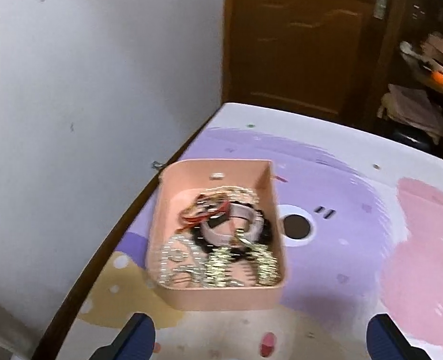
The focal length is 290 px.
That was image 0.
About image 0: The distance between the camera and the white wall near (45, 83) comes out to sixty-five centimetres.
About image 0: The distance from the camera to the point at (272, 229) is thirty-one centimetres.
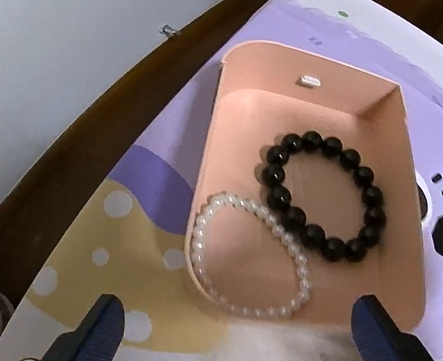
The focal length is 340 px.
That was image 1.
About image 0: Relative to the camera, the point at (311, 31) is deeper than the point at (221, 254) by one hundred nine centimetres.
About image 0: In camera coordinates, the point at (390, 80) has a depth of one hundred thirty-two centimetres.
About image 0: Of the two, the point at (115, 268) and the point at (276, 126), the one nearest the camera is the point at (115, 268).
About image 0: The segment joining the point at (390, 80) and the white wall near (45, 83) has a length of one hundred fifty-two centimetres.
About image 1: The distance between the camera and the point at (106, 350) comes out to nine centimetres.
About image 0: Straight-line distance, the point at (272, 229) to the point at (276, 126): twenty-seven centimetres.
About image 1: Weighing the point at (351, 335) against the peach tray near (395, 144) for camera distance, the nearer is the point at (351, 335).
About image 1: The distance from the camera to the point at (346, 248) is eighteen centimetres.
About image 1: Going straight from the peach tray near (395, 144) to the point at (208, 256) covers thirteen centimetres.
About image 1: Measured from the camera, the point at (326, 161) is twenty-two centimetres away.
